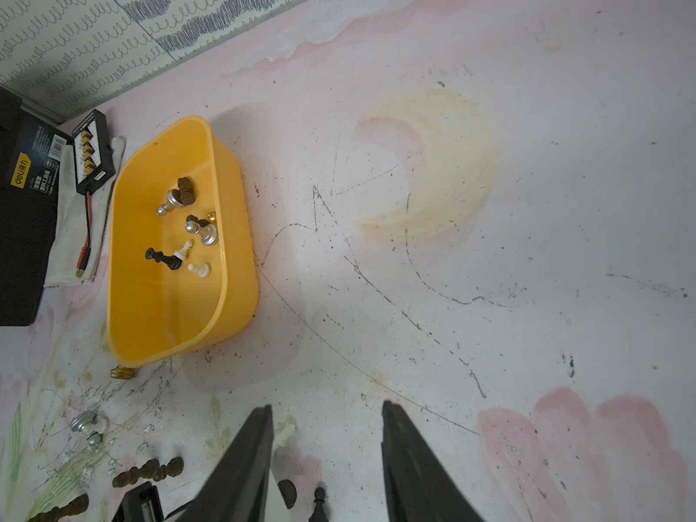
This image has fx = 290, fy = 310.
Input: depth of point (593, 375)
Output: Around 20.7 cm.
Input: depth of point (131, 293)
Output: Close to 31.6 cm.
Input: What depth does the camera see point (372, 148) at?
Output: Somewhere near 30.1 cm.
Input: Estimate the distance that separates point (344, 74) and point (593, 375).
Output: Roughly 34.1 cm.
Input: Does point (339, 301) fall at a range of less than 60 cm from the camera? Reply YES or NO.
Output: YES
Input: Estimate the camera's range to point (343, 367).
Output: 26.2 cm.
